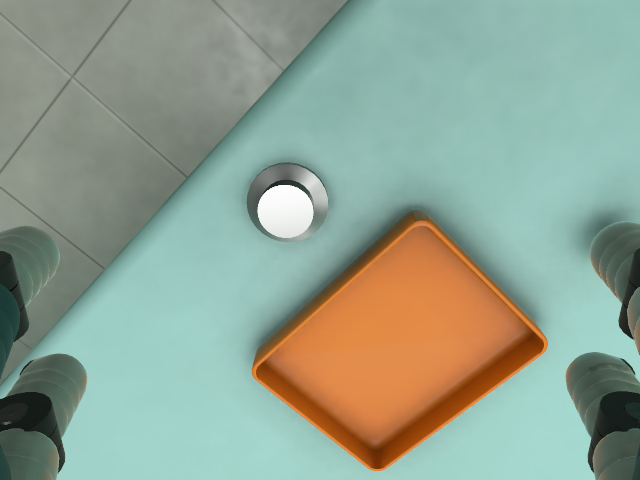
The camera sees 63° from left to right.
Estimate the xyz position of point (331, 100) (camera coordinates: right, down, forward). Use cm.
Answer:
(0.7, -8.3, 31.1)

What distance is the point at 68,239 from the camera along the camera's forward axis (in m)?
1.153

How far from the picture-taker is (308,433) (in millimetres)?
405

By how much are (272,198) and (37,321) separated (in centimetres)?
114.2

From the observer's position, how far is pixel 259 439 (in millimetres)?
408

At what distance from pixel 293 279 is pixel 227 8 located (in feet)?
2.574

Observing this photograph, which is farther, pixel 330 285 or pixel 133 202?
pixel 133 202

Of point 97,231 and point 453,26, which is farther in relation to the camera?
point 97,231

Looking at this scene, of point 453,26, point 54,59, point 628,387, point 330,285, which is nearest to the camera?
point 628,387

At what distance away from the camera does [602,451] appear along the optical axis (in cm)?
11.0

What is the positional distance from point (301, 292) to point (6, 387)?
24.4 centimetres

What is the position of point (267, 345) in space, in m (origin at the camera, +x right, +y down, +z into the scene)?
(-0.036, 0.073, 0.358)

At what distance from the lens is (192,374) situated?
0.386m

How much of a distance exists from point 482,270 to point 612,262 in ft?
0.748

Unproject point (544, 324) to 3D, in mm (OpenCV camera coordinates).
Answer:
(157, 59, 365)

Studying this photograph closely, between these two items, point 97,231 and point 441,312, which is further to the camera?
point 97,231

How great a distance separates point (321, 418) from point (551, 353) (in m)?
0.172

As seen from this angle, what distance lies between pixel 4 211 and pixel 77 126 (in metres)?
0.266

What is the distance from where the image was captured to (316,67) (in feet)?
0.999

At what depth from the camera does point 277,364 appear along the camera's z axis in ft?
1.239

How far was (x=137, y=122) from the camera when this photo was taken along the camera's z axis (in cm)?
105.4

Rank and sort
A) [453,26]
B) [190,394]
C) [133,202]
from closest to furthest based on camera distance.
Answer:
[453,26] → [190,394] → [133,202]

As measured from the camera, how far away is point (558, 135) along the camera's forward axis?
0.316 meters
